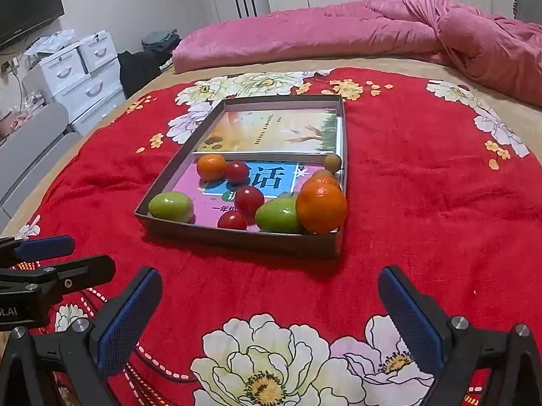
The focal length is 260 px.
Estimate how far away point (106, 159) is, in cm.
43.4
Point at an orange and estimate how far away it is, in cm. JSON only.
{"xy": [320, 203], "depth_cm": 19.7}
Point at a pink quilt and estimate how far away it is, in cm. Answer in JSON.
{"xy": [474, 47], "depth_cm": 40.7}
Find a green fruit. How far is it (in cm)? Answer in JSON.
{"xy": [171, 204], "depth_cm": 26.5}
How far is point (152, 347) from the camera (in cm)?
18.8
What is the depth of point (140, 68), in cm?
145.7
